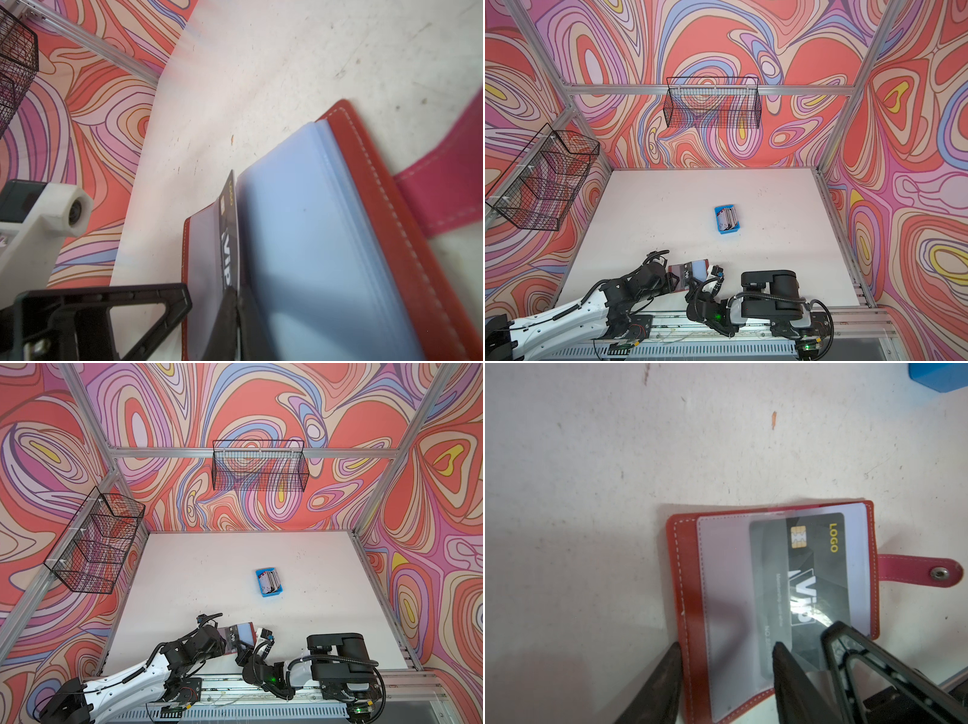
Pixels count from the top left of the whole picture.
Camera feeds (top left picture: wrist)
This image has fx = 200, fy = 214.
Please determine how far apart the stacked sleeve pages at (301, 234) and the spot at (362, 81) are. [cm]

Around 7.2 centimetres, point to point.

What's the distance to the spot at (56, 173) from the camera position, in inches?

About 19.1 inches from the camera.

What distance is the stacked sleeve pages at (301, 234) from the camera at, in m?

Estimated at 0.089 metres.

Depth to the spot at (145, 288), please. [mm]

I'd say 113 millimetres.

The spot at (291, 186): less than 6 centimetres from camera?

No

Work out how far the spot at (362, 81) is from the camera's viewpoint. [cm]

Its depth is about 9.5 centimetres.

